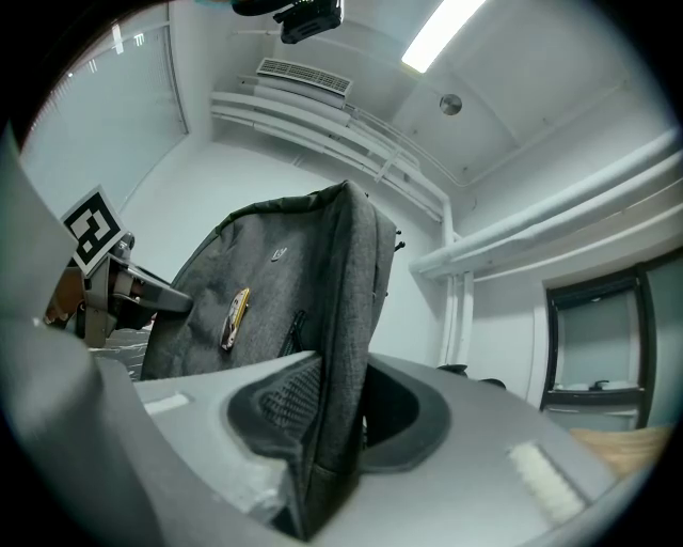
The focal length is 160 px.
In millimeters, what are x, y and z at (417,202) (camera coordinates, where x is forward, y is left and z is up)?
(1625, -834, 777)

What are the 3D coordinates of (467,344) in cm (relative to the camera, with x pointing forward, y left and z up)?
(105.9, -102.3, -59.6)

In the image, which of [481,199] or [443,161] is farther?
[443,161]

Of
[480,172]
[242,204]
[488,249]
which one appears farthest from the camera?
[480,172]

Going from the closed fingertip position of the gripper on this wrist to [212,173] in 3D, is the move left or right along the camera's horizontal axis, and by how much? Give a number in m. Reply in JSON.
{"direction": "left", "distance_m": 1.285}

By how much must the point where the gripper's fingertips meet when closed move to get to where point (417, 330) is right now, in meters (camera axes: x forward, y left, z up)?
(1.395, -0.767, -0.546)

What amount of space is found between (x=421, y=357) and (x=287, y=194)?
2.08 metres

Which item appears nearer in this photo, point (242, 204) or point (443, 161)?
point (242, 204)

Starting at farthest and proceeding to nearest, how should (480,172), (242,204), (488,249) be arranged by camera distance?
1. (480,172)
2. (242,204)
3. (488,249)

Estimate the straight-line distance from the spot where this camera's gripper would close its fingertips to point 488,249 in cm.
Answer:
142.6

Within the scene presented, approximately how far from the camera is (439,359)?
4.002 feet

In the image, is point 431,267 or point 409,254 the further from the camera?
point 409,254

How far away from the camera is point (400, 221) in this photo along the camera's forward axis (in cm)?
179.3

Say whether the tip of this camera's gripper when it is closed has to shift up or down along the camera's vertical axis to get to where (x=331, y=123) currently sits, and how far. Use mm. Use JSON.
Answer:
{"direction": "up", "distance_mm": 1383}

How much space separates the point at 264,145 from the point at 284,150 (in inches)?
9.75

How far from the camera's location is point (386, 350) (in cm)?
133.6

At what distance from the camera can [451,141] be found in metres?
1.32

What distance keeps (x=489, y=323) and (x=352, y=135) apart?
204.4 centimetres

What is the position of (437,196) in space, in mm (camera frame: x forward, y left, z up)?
(1489, -1004, 812)

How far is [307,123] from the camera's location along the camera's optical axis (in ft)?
3.95

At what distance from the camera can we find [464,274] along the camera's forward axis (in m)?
1.32

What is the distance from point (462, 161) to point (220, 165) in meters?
2.73

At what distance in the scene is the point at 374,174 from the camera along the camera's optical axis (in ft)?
4.89

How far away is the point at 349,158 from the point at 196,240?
158.1cm

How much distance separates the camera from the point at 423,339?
58.98 inches

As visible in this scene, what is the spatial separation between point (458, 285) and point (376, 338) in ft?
3.12

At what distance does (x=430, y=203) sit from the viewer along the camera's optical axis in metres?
1.60
